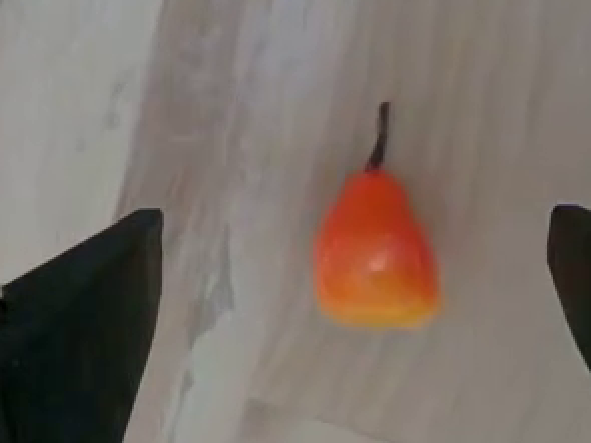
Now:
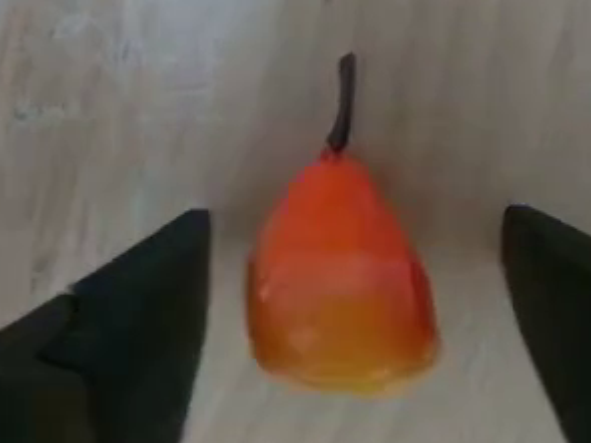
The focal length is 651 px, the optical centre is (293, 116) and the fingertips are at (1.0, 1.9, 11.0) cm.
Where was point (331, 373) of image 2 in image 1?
[366, 311]
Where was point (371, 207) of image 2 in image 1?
[397, 204]
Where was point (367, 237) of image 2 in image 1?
[393, 224]
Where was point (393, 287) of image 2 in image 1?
[408, 258]
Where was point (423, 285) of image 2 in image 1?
[429, 258]
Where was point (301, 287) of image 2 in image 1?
[348, 255]
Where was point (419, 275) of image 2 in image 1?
[426, 251]
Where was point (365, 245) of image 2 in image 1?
[391, 229]
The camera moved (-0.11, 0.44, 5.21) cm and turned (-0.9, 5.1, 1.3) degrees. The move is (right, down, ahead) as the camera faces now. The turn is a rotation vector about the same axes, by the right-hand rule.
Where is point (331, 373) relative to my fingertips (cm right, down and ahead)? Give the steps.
In image 1: (366, 311)
Lens distortion: small
With the camera's turn undone = (366, 311) rotated by (0.9, -5.1, -1.3) degrees = (312, 298)
Disparity in y = 298 - 373 = -75 px
Pixels from centre = 298 - 116 = 182 px
Depth = (focal length * move down - pixels from centre * move ahead) / disparity = (651 * 0.44 - 182 * 5.21) / (-75) = (286.44 - 948.22) / (-75) = -661.78 / (-75) = 8.8 cm
Right of the camera = (x - centre x) * depth / focal length = (331 - 293) * 8.8 / 651 = 0.5 cm
Down from the camera = (y - centre y) * depth / focal length = (373 - 116) * 8.8 / 651 = 3.5 cm
From the fingertips = (right, down, depth) - fingertips = (0.5, 3.5, 8.8) - (1.0, 1.9, 11.0) = (-0.5, 1.6, -2.2) cm
Between the fingers? maybe
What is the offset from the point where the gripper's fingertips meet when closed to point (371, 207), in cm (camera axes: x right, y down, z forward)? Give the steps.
In image 1: (397, 204)
Lens distortion: small
With the camera's turn undone = (397, 204) rotated by (0.9, -5.1, -1.3) degrees = (340, 191)
Disparity in x = 340 - 371 = -31 px
Pixels from centre = 340 - 293 = 47 px
Depth = (focal length * move right - pixels from centre * move ahead) / disparity = (651 * (-0.11) - 47 * 5.21) / (-31) = (-71.61 - 244.87) / (-31) = -316.48 / (-31) = 10.2 cm
Right of the camera = (x - centre x) * depth / focal length = (371 - 293) * 10.2 / 651 = 1.2 cm
Down from the camera = (y - centre y) * depth / focal length = (207 - 116) * 10.2 / 651 = 1.4 cm
From the fingertips = (right, down, depth) - fingertips = (1.2, 1.4, 10.2) - (1.0, 1.9, 11.0) = (0.2, -0.5, -0.8) cm
Between the fingers? yes
